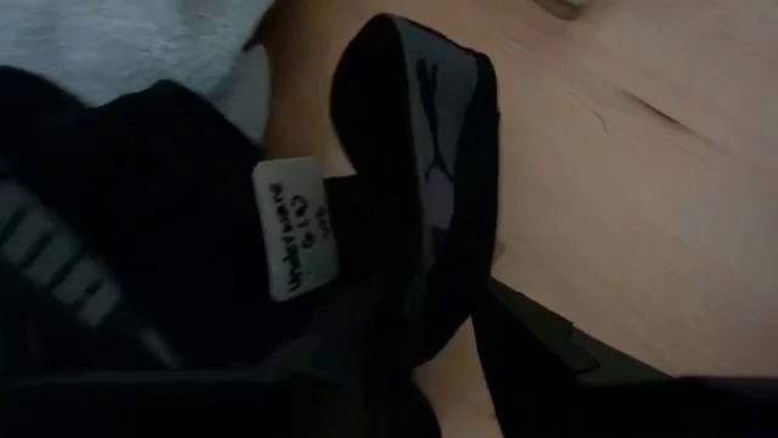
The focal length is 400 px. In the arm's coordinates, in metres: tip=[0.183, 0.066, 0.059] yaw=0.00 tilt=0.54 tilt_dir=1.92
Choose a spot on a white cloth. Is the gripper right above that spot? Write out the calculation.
White cloth: at (106, 46)
Where the gripper would land: (447, 285)
Gap right in the picture ≈ -0.107 m
Gap up in the picture ≈ 0.080 m
Picture right, in the arm's axes = (cos(yaw), sin(yaw)) = (cos(0.00), sin(0.00)) = (1.000, 0.000)
Picture up, in the arm's axes = (-sin(yaw), cos(yaw)) = (0.000, 1.000)
Move = gap right × picture right + gap up × picture up = -0.107 × (1.000, 0.000) + 0.080 × (0.000, 1.000) = (-0.107, 0.080) m
Goal = tip + move = (0.183, 0.066) + (-0.107, 0.080) = (0.076, 0.146) m
Distance to move = √((-0.107)² + 0.080²) = 0.134 m
Lined up (within 0.02 m)? 0.134 ≥ 0.02, so no
